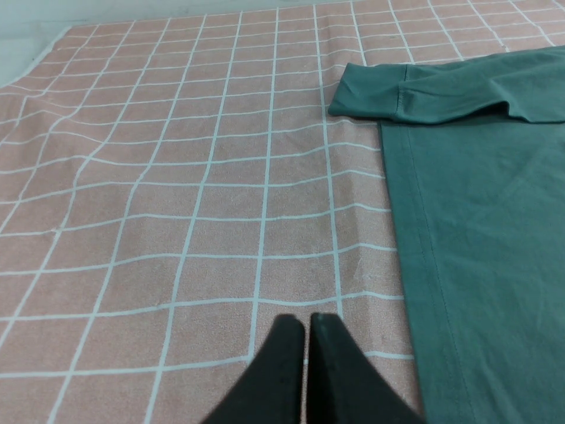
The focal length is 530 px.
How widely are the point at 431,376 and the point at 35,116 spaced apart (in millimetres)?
410

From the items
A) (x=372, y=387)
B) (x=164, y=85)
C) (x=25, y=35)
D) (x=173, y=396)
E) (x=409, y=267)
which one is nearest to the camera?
(x=372, y=387)

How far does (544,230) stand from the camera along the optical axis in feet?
1.05

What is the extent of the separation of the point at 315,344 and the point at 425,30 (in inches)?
22.04

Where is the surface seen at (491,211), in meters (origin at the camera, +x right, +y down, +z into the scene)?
(0.134, -0.001, 0.338)

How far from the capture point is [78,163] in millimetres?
421

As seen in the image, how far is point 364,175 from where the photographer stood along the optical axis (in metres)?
0.38

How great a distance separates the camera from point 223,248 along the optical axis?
13.02 inches

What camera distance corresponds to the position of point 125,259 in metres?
0.33

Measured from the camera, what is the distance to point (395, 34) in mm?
585

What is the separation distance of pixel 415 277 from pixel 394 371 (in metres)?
0.06

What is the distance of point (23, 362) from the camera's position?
0.28 meters

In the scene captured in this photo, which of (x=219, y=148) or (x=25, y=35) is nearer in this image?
(x=219, y=148)

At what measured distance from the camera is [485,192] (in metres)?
0.35

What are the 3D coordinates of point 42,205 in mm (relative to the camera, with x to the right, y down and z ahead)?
(-170, -5, 383)

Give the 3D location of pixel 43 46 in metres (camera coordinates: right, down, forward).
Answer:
(-0.302, -0.209, 0.689)

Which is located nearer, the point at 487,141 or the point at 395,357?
the point at 395,357

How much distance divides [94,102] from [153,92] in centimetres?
5.6

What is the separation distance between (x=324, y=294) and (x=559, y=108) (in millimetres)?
270

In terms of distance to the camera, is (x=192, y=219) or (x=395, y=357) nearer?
(x=395, y=357)

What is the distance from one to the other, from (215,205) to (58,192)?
0.395 ft

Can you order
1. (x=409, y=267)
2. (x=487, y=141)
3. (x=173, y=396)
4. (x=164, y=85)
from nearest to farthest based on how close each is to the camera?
1. (x=173, y=396)
2. (x=409, y=267)
3. (x=487, y=141)
4. (x=164, y=85)

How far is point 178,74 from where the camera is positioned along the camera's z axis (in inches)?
21.52
